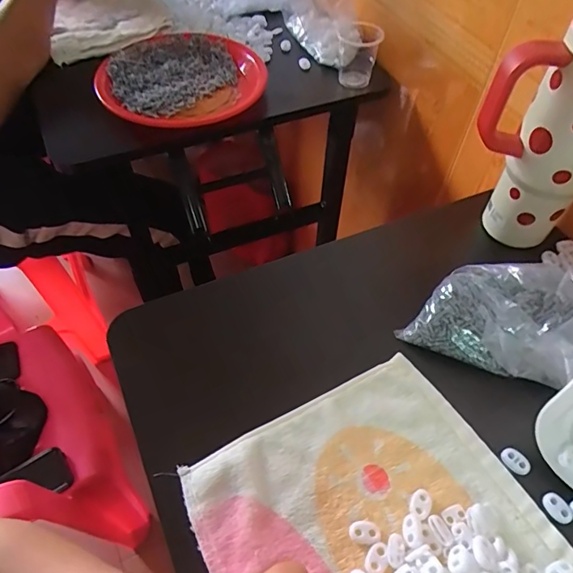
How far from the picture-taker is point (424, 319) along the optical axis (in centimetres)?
43.0

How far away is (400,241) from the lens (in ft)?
1.654

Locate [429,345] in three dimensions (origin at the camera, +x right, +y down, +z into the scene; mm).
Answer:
(131, 55, 423)

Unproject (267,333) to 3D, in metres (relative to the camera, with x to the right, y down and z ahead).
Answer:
(-0.020, 0.051, 0.492)

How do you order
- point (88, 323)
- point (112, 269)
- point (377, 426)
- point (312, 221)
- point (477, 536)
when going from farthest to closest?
point (112, 269)
point (88, 323)
point (312, 221)
point (377, 426)
point (477, 536)

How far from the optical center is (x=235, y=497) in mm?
338

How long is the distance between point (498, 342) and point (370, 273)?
157 millimetres

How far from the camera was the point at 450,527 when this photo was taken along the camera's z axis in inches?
12.85

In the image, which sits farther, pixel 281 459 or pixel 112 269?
pixel 112 269

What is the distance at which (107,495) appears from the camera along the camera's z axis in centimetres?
81.1

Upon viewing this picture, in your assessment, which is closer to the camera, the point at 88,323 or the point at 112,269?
the point at 88,323

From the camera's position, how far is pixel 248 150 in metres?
1.408

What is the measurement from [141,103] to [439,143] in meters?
0.428

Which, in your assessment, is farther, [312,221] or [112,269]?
[112,269]

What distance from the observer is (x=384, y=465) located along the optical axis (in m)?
0.358

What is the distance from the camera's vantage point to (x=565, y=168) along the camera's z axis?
42.7 cm

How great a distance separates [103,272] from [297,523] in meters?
1.280

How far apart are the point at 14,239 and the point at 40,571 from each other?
675 millimetres

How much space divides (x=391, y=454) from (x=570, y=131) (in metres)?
0.310

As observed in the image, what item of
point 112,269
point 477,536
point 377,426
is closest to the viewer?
point 477,536

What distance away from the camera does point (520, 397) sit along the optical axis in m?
0.442

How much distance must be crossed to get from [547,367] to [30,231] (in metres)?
0.825

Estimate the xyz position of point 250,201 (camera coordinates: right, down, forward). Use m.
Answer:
(-0.103, -0.239, 1.352)
